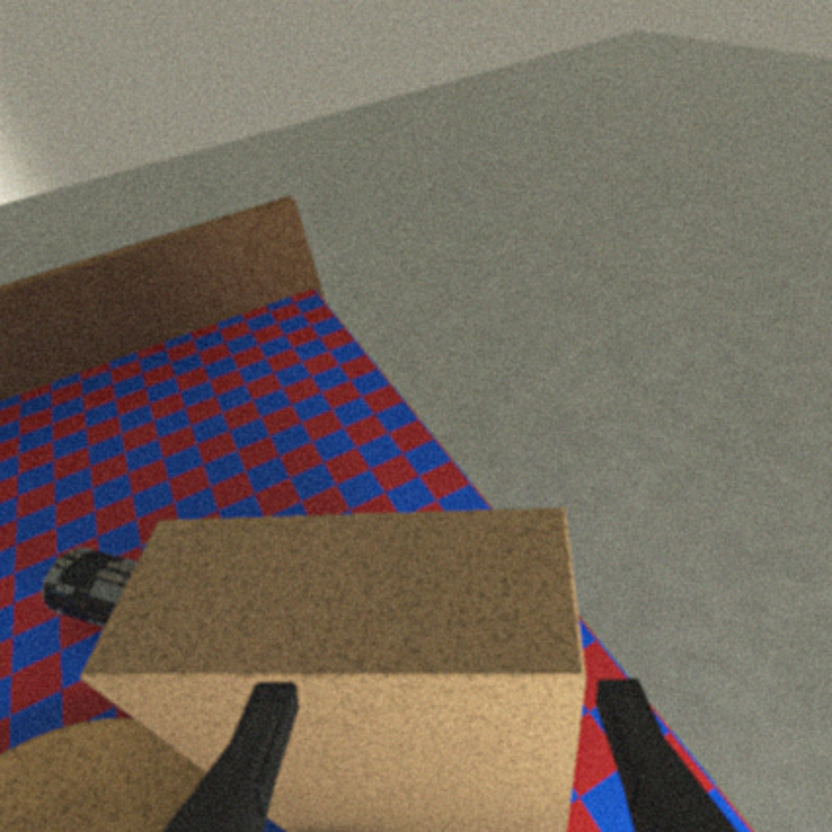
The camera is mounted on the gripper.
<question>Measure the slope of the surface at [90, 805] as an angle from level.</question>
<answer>Approx. 0 deg.</answer>
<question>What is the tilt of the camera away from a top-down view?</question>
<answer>Approx. 48 deg.</answer>
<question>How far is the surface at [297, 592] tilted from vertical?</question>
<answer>Approx. 90 deg.</answer>
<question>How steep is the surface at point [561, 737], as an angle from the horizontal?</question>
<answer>Approx. 90 deg.</answer>
